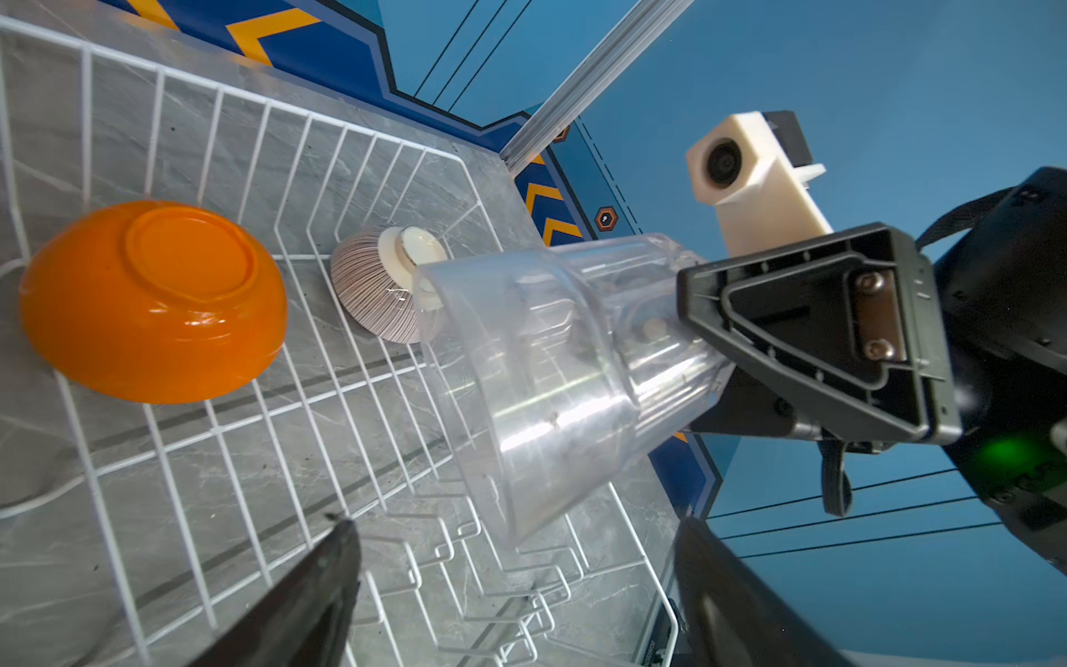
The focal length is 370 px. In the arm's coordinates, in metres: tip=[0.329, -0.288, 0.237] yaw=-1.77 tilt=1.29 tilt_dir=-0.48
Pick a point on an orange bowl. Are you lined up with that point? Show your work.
Orange bowl: at (153, 293)
Where the gripper would land if lowered vertically: (241, 618)
Offset right in the image ≈ -0.108 m
Offset up in the image ≈ 0.109 m
Image right, in the arm's axes = (cos(yaw), sin(yaw)) = (cos(-1.77), sin(-1.77)) = (-0.198, -0.980)
Image up, in the arm's axes = (-sin(yaw), cos(yaw)) = (0.980, -0.198)
Move = offset right · image right + offset up · image up = -0.108 · (-0.198, -0.980) + 0.109 · (0.980, -0.198) = (0.128, 0.084) m
Goal = tip + move = (0.329, -0.288) + (0.128, 0.084) = (0.457, -0.204) m
Length of the move = √(0.128² + 0.084²) = 0.153 m
Lined up (within 0.02 m)? 0.153 ≥ 0.02, so no
